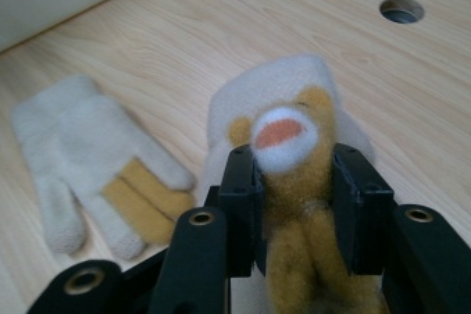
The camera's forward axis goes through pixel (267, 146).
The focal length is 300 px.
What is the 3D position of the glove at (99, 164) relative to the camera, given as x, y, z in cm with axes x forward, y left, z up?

(23.4, 13.1, -1.4)

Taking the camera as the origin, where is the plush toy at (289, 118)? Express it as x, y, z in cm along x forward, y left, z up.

(9.1, -0.7, 0.9)

